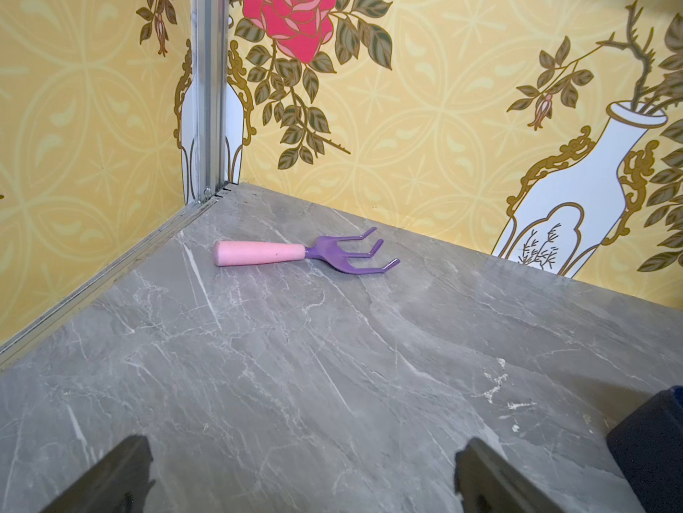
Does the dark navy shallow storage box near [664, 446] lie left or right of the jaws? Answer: The answer is right.
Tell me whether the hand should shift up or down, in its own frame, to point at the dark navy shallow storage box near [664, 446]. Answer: For pointing at the dark navy shallow storage box near [664, 446], the required vertical shift in the gripper's own frame is down.
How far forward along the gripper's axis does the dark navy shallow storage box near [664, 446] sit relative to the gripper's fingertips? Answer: The dark navy shallow storage box near [664, 446] is 8.0 cm ahead.
